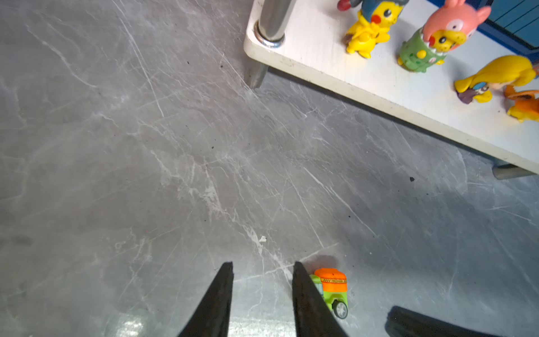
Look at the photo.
- sideways and vertical correction to aim the gripper at the orange-and-green toy car at (x=328, y=279)? Round it.
- Right 7cm, then down 9cm
- How far must you still advance to be level with the orange-and-green toy car at (x=328, y=279)? Round it.
- 6cm
